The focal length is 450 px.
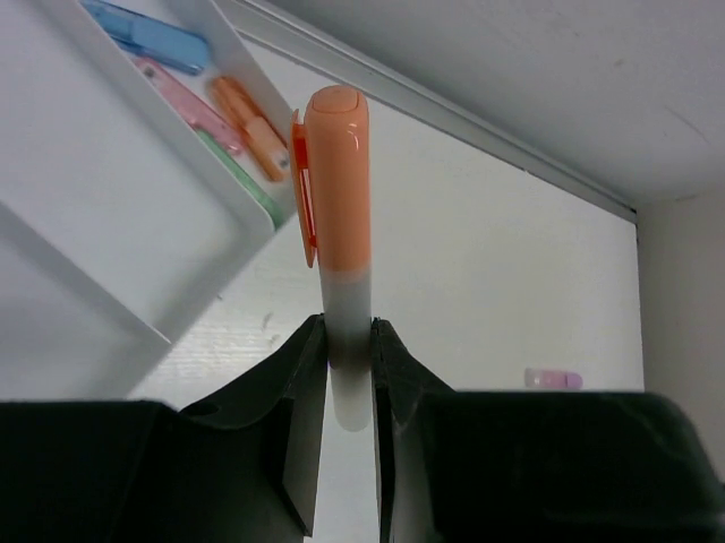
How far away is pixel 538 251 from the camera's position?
59.9 cm

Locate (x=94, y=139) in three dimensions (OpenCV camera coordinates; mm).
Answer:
(-165, -81, 267)

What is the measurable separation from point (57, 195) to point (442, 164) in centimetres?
35.8

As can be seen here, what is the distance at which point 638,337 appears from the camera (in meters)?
0.796

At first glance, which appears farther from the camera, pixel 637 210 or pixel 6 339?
pixel 637 210

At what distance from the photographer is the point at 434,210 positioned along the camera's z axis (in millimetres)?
470

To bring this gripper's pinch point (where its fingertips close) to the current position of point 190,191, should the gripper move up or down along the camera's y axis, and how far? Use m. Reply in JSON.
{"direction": "up", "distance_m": 0.073}

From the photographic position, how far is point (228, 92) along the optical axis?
1.048 ft

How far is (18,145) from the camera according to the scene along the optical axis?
0.243 metres

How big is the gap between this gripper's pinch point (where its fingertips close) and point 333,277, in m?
0.036

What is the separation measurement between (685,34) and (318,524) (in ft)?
1.817

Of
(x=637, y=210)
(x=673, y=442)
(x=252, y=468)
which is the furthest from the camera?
(x=637, y=210)

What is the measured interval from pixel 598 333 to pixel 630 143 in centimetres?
29.0

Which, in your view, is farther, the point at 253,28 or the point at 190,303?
the point at 253,28

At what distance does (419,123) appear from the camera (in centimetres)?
47.1

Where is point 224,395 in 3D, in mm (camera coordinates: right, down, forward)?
(-26, 23, 82)

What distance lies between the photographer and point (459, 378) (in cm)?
47.0

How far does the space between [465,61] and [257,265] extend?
321 mm

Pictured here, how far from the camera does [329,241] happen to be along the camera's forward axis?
0.109m

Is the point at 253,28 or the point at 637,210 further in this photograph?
the point at 637,210

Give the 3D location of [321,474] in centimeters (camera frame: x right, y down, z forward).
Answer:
(-3.6, 16.2, 35.3)

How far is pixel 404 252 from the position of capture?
43.5 cm

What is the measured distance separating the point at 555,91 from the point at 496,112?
74 mm

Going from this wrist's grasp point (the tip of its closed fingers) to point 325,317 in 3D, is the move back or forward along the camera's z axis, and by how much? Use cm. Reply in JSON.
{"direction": "back", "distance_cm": 1.8}

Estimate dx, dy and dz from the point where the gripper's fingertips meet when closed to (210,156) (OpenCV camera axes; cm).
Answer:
(-9.4, -9.3, 13.5)

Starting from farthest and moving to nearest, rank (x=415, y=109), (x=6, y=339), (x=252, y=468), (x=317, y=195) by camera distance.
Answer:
(x=415, y=109), (x=6, y=339), (x=317, y=195), (x=252, y=468)

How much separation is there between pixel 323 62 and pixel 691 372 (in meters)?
0.856
